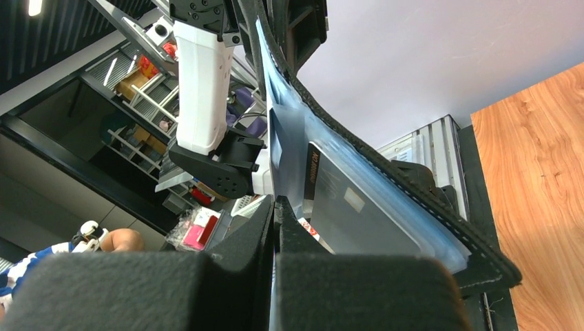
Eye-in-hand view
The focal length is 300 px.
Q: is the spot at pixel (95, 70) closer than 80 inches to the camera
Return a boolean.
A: false
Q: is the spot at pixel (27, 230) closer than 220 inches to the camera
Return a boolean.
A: true
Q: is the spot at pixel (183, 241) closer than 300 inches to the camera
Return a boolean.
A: true
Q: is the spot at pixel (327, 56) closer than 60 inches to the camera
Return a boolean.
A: true
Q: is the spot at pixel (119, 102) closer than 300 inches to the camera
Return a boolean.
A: true
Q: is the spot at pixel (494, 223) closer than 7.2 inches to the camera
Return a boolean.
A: false
